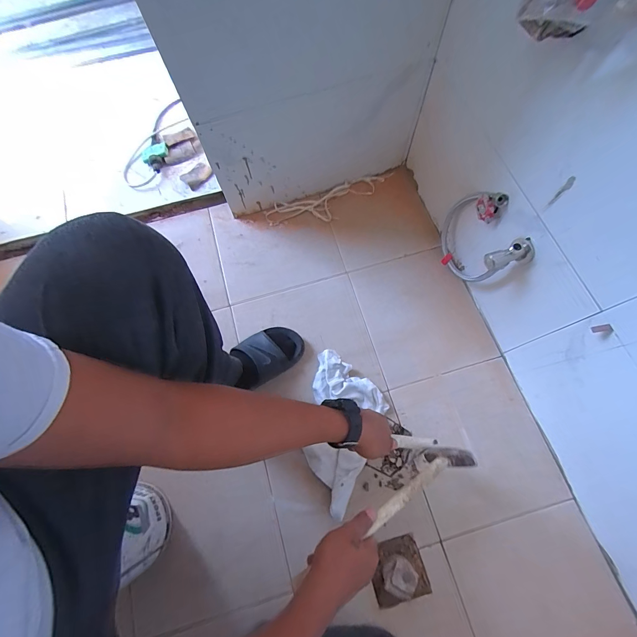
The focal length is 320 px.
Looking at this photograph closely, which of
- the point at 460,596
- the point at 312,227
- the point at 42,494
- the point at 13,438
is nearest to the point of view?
the point at 13,438

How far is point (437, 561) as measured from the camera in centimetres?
62.3

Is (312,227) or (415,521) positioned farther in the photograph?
(312,227)

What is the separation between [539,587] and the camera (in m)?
0.607

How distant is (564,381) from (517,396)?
0.143 meters

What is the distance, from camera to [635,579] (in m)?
0.581

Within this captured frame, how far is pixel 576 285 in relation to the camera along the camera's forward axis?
495 mm

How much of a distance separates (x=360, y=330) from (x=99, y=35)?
146.5 cm

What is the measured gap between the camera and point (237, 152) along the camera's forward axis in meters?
0.673

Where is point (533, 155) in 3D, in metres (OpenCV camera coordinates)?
(0.335, -0.255, 0.506)

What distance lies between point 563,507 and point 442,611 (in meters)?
0.312

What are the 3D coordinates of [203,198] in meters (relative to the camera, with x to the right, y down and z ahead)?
(-0.320, -0.334, 0.899)

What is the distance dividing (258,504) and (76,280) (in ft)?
1.872

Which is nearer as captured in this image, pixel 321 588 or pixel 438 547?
pixel 321 588

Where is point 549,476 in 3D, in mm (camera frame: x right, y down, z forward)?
(474, 324, 665)

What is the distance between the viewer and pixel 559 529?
0.640 meters

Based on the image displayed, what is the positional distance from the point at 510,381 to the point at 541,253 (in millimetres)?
313

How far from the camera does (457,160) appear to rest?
72.8 cm

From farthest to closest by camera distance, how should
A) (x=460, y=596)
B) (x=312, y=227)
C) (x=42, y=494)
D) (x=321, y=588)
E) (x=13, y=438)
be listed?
1. (x=312, y=227)
2. (x=460, y=596)
3. (x=321, y=588)
4. (x=42, y=494)
5. (x=13, y=438)

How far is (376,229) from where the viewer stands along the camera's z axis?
2.804 ft

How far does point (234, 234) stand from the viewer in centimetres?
86.6

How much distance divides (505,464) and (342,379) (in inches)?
14.91

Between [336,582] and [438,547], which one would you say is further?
[438,547]
